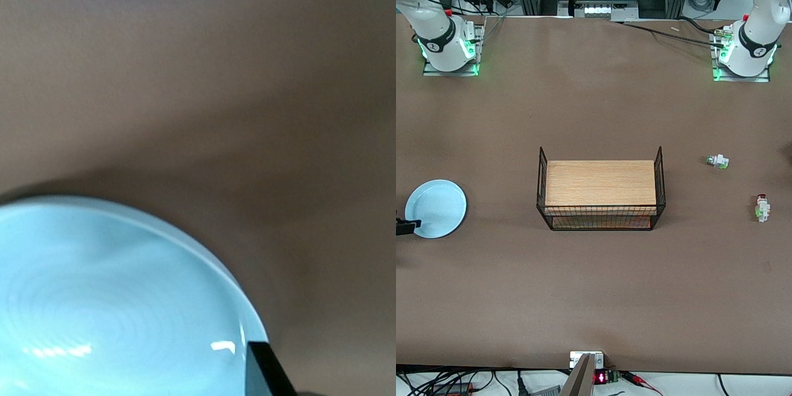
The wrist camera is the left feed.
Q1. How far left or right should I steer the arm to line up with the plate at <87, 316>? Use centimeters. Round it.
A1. It comes to 2 cm left.

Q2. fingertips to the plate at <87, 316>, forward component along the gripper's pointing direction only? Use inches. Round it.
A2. About 3 in, forward only.

